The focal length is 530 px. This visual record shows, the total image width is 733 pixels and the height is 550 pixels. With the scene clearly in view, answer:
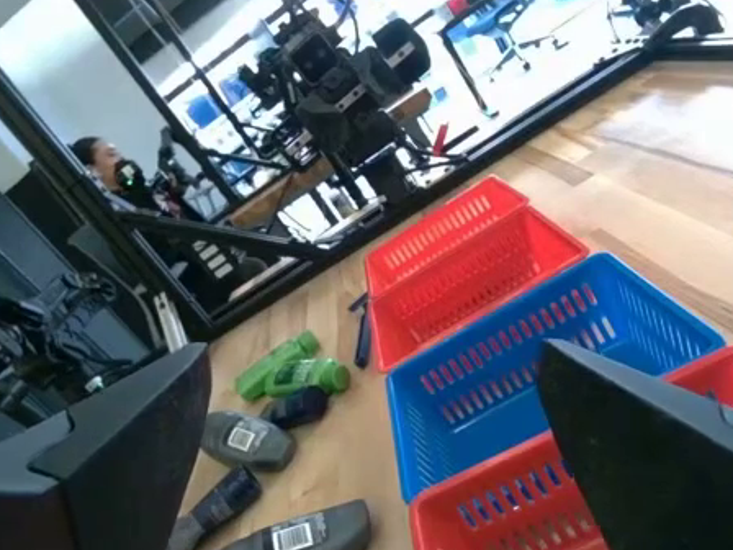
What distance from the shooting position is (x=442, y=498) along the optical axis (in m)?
0.228

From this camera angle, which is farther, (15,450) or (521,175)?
(521,175)

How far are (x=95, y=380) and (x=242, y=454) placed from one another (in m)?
0.550

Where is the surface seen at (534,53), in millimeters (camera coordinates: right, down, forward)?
(1287, -1711, 4193)

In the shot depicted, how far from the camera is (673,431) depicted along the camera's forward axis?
0.239 feet

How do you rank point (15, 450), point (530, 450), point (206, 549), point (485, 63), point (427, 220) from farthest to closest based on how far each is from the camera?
point (485, 63)
point (427, 220)
point (206, 549)
point (530, 450)
point (15, 450)

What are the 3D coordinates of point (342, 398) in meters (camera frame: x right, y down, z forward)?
(-0.022, 0.108, 0.465)

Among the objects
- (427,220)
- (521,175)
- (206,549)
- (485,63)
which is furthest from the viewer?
(485,63)

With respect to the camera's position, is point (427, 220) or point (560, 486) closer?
point (560, 486)

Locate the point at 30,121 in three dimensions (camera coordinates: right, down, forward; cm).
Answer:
(-44.4, -20.2, 67.7)

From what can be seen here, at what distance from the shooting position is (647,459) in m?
0.078

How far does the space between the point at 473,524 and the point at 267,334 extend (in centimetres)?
50.3

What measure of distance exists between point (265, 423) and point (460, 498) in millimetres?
260

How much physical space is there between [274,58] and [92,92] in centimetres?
329.4

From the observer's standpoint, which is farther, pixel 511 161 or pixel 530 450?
pixel 511 161

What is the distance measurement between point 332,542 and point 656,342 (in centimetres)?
20.9

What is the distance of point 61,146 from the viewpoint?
0.694 meters

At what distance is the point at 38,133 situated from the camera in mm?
680

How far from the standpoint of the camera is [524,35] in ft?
13.615

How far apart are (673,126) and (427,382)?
0.380 metres

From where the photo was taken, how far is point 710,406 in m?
0.077

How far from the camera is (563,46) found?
4179 mm

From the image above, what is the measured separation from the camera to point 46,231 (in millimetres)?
3481
